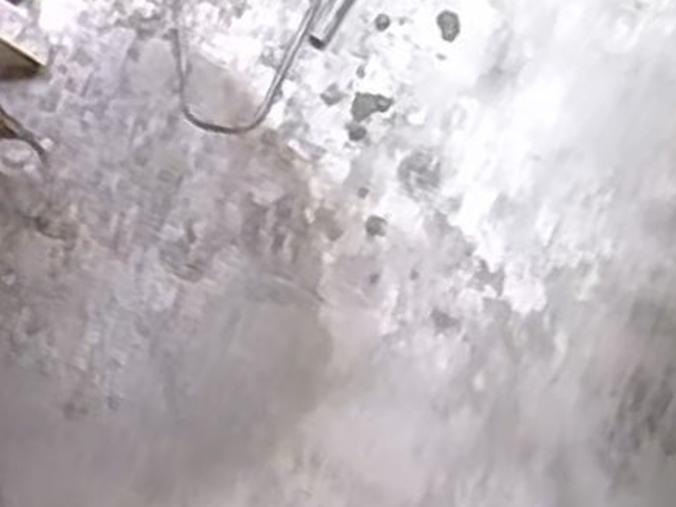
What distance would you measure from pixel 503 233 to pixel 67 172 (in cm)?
45.4

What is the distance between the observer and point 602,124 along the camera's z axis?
1.293 metres

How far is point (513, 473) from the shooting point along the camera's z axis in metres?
1.236

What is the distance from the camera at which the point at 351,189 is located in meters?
1.272

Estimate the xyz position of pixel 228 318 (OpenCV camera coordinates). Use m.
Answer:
(-0.111, 0.066, 1.251)

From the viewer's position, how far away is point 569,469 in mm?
1235

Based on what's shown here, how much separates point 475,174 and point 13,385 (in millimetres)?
520

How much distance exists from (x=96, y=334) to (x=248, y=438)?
18.7 cm

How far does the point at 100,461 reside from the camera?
4.006ft

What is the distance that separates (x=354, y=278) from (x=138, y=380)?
24.3 centimetres

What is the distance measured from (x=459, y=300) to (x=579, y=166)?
187 millimetres

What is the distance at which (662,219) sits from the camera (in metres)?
1.275

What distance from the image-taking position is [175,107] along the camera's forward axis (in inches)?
50.09

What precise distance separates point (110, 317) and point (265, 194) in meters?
0.202

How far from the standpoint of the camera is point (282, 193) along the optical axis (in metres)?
1.268

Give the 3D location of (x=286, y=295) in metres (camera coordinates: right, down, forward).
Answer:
(-0.053, 0.043, 1.256)

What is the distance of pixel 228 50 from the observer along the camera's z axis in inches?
50.45

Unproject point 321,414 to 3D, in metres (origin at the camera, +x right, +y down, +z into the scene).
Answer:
(-0.017, 0.163, 1.253)
